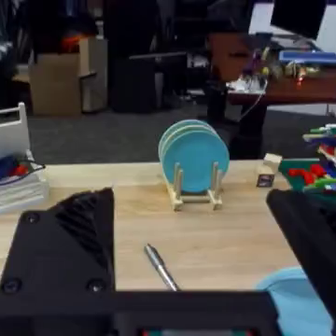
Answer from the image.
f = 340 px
I want to know how far the silver pen at (162, 267) is from the camera. Answer in a sentence.
It's about 46.5 cm away.
Depth comparison between the spot at pixel (224, 79) and the spot at pixel (222, 263): which is farther? Answer in a sentence.
That would be the spot at pixel (224, 79).
Less than 90 cm from the camera: is that where the spot at pixel (262, 78) is?
No
Please report the distance between the lens and the spot at pixel (19, 79). Tell me briefly.
Maybe 318.1 cm.
Say how far the spot at pixel (278, 35) is from the silver pen at (162, 267). Tell me briefly.
About 263.6 cm, straight-line.
How far into the scene is the spot at pixel (234, 171), counting from the camera? Tell me briefly.
72.4 cm.
